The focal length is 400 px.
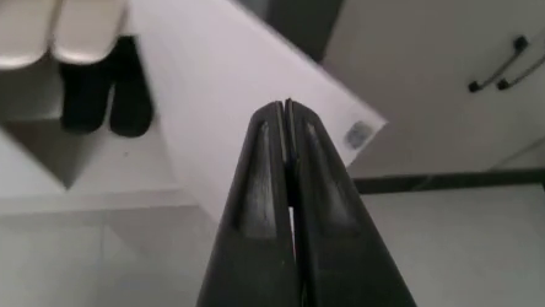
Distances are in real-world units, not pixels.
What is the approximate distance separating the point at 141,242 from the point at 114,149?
0.754 feet

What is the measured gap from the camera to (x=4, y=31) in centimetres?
47.7

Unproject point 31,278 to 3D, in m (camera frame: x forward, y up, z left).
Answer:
(0.888, -0.280, 0.544)

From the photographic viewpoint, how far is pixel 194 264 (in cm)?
93.8

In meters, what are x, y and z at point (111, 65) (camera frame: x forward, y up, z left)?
(0.698, 0.157, 0.289)

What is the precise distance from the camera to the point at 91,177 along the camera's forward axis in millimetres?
864

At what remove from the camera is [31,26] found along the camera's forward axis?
1.582 ft

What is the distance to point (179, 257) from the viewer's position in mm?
944

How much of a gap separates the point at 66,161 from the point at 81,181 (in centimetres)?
5.6

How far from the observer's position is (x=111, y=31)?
0.493m

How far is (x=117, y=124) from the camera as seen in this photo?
0.703 meters

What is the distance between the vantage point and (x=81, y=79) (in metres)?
0.698

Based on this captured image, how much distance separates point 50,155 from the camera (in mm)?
867

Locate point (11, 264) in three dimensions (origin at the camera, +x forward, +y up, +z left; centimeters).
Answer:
(89.4, -25.3, 59.4)

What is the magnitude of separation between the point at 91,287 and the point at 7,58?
60.3 centimetres

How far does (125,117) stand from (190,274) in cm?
42.0

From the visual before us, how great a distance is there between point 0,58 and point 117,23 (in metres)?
0.145
